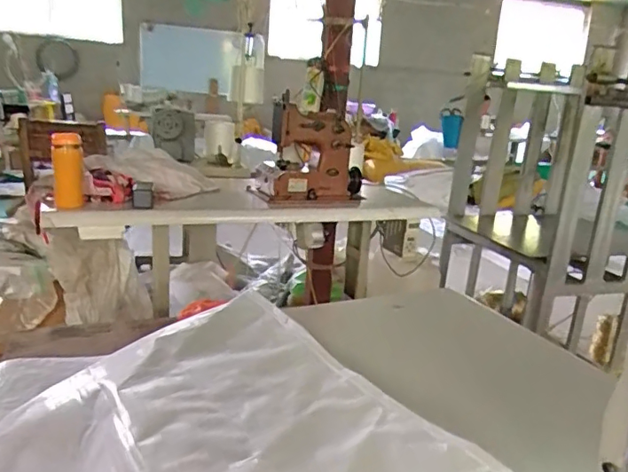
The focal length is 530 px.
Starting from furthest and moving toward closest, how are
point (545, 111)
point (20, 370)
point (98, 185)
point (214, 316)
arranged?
point (545, 111)
point (98, 185)
point (20, 370)
point (214, 316)

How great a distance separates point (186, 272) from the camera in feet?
6.464

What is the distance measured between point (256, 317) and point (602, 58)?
1322 mm

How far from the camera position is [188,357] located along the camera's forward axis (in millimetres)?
623

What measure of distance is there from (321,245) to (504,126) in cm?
83.4

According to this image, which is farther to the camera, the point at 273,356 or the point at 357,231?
the point at 357,231

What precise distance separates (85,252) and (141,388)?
1.370m

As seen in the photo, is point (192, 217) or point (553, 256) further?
point (553, 256)

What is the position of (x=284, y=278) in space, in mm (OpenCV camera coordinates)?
(-147, 208, 2619)

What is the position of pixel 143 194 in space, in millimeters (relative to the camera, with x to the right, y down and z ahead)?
(-432, -104, 1344)

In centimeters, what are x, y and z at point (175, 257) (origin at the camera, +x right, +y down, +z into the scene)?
(-64.6, 10.1, 246.9)

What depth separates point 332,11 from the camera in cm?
175.0

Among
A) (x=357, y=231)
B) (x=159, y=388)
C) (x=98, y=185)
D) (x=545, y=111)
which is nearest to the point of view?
(x=159, y=388)

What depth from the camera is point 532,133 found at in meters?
2.012

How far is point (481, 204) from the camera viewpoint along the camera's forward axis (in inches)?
83.05

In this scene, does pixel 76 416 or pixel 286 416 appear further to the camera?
pixel 76 416

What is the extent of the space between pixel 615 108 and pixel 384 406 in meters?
1.328

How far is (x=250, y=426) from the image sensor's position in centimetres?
49.3

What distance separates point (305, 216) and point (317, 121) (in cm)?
27.5

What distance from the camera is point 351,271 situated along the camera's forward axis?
1.933 meters

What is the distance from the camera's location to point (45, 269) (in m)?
1.726

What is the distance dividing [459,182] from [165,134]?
113.6cm

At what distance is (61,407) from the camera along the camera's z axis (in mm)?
618
